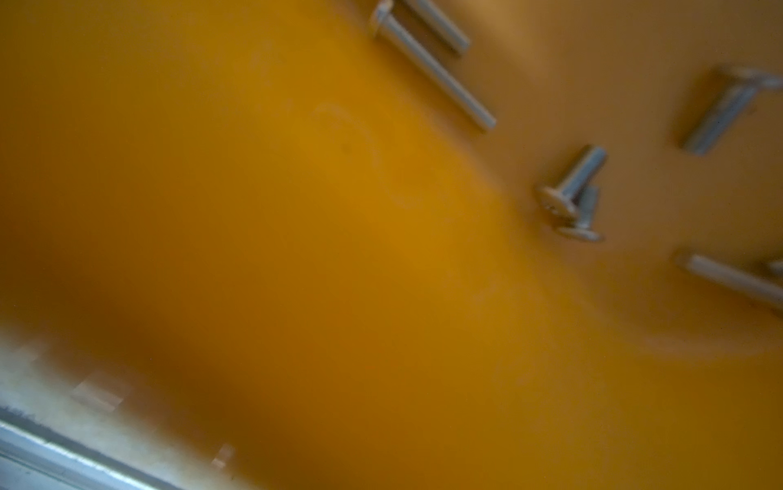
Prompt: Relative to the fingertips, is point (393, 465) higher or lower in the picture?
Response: lower

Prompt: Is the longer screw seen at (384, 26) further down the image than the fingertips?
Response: no

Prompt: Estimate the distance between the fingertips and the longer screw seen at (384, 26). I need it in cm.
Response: 10.0

